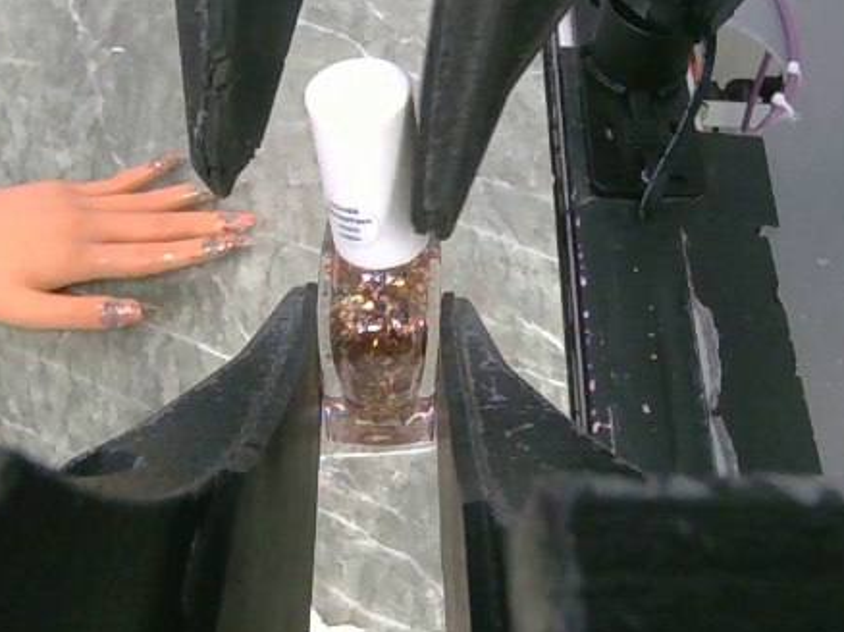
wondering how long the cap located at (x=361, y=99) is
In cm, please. 3.1 cm.
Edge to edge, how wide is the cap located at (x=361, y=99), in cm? About 1.4 cm, judging by the image.
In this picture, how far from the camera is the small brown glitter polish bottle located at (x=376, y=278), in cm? I'd estimate 13.1 cm.
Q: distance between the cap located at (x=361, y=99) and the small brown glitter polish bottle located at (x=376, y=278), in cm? About 2.9 cm, straight-line.
